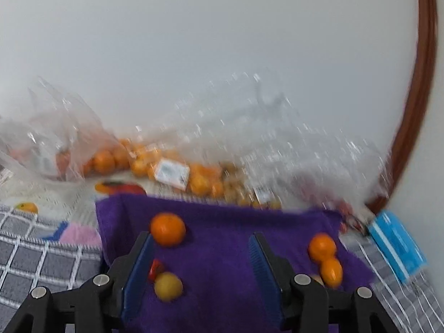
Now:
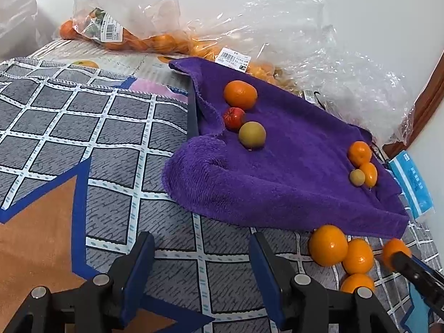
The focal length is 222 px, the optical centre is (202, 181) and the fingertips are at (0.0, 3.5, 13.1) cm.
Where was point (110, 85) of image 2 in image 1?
[43, 237]
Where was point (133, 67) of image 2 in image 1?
[69, 205]
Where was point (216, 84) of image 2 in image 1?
[142, 221]
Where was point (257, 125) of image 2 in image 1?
[171, 278]
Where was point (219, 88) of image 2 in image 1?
[145, 226]
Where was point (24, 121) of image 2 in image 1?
out of view
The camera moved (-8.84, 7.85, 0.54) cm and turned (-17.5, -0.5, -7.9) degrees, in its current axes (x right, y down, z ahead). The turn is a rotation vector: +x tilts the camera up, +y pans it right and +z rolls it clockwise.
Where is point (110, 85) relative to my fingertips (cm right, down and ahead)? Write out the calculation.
Match in image 1: (43, 237)
Lens distortion: too large to triangulate
Depth ≈ 20.9 cm
Right of the camera ≈ -9.9 cm
Down from the camera ≈ -10.3 cm
Offset = (right, down, depth) − fingertips = (-9.9, -10.3, 20.9) − (0.0, 3.5, 13.1) = (-9.9, -13.8, 7.8) cm
Between the fingers? no
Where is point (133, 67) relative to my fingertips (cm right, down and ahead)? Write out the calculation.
Match in image 1: (69, 205)
Lens distortion: too large to triangulate
Depth ≈ 25.6 cm
Right of the camera ≈ -9.1 cm
Down from the camera ≈ -15.1 cm
Offset = (right, down, depth) − fingertips = (-9.1, -15.1, 25.6) − (0.0, 3.5, 13.1) = (-9.1, -18.6, 12.5) cm
Between the fingers? no
